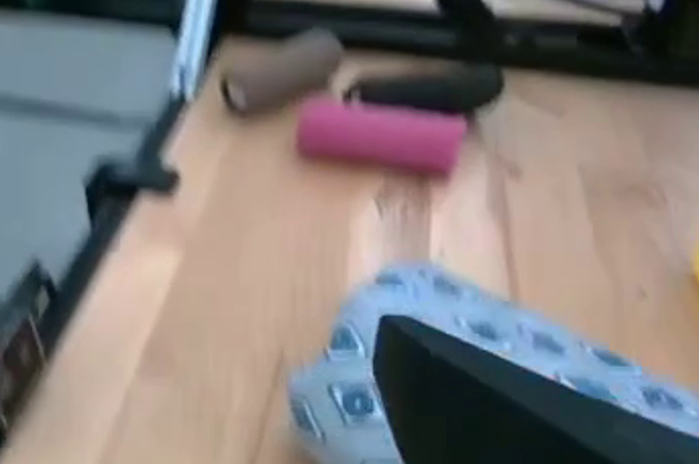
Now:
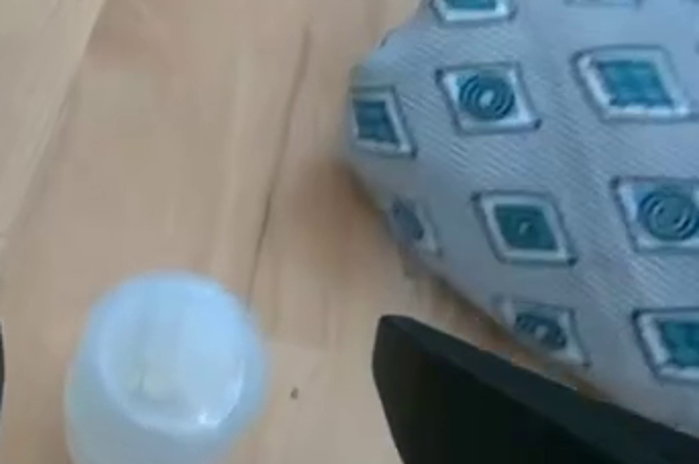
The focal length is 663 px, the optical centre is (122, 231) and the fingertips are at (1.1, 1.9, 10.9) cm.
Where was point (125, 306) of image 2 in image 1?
out of view
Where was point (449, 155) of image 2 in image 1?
[342, 439]
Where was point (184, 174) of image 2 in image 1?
[196, 449]
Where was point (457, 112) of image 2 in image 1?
[343, 412]
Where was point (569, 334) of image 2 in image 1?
out of view
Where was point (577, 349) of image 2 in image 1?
out of view
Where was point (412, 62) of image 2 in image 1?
[315, 381]
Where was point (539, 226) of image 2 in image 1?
out of view
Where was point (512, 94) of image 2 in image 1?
[371, 400]
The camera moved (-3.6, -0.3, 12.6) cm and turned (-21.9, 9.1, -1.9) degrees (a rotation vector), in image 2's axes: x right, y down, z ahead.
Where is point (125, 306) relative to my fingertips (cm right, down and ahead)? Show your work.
Match in image 1: out of view, so can't triangulate
Estimated depth ≈ 11.1 cm
Right of the camera = (x − centre x) × depth / focal length = (125 − 122) × 11.1 / 663 = 0.1 cm
Down from the camera = (y − centre y) × depth / focal length = (306 − 231) × 11.1 / 663 = 1.3 cm
From the fingertips = (right, down, depth) − fingertips = (0.1, 1.3, 11.1) − (1.1, 1.9, 10.9) = (-1.0, -0.6, 0.2) cm
Would the fingertips close on that exact spot? yes
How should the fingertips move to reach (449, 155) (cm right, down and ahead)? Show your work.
Match in image 1: (342, 439)
Lens distortion: small
With the camera's turn undone = (342, 439) rotated by (21.9, -9.1, 1.9) degrees = (220, 181)
Shift in x = 220 − 449 = -229 px
Pixels from centre = 220 − 122 = 98 px
Depth = (focal length × move right − pixels from centre × move ahead) / shift = (663 × (-3.6) − 98 × 12.6) / (-229) = (-2386.8 − 1234.8) / (-229) = -3621.6 / (-229) = 15.8 cm
Right of the camera = (x − centre x) × depth / focal length = (449 − 122) × 15.8 / 663 = 7.8 cm
Down from the camera = (y − centre y) × depth / focal length = (155 − 231) × 15.8 / 663 = -1.8 cm
From the fingertips = (right, down, depth) − fingertips = (7.8, -1.8, 15.8) − (1.1, 1.9, 10.9) = (6.7, -3.7, 4.9) cm
Would the fingertips close on that exact spot? no
